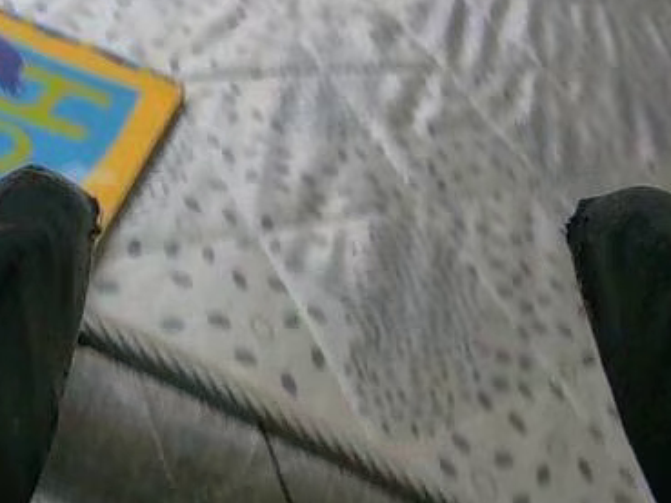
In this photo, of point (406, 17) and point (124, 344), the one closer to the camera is point (124, 344).
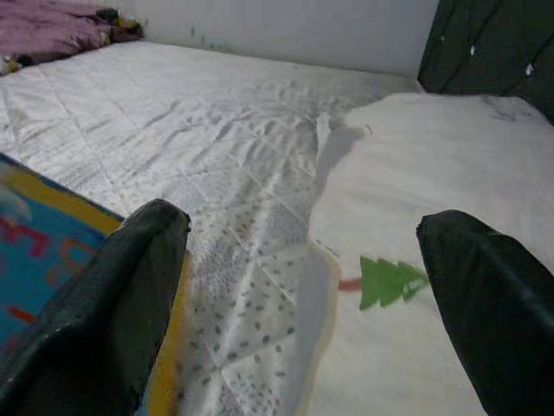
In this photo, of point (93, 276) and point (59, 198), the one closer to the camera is point (93, 276).
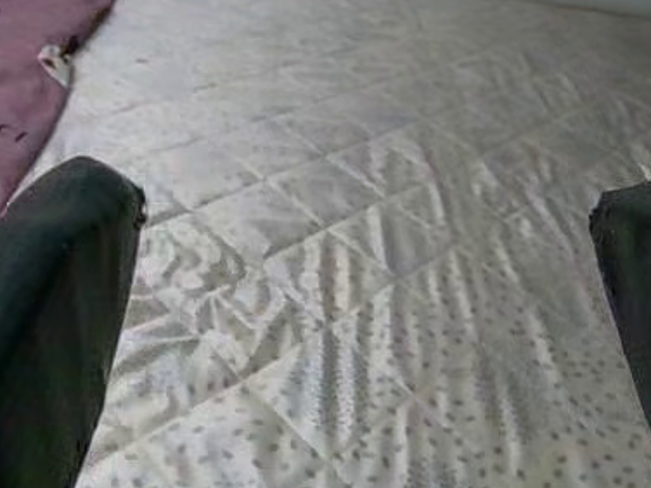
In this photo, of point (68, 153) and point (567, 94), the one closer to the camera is point (68, 153).
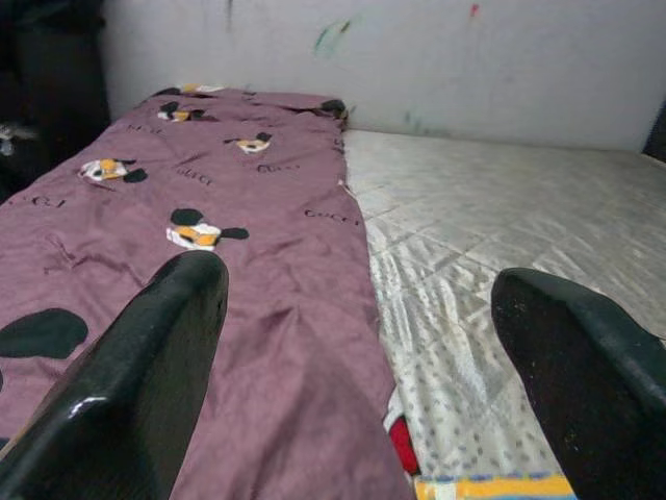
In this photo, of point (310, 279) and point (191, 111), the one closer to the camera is point (310, 279).
